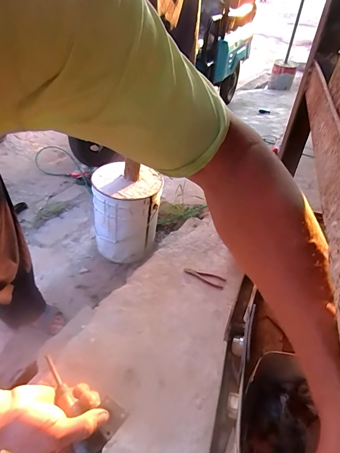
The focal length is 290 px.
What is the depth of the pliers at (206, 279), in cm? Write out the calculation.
Edge pixels: (183, 269), (224, 283)
Real size parallel to the image plane ≈ 16.4 cm
Size in pixels = √((224 - 183)² + (283 - 269)²) = 43 px
Depth = focal length · real size / size in pixels = 290 · 16.4 / 43 = 110.6 cm
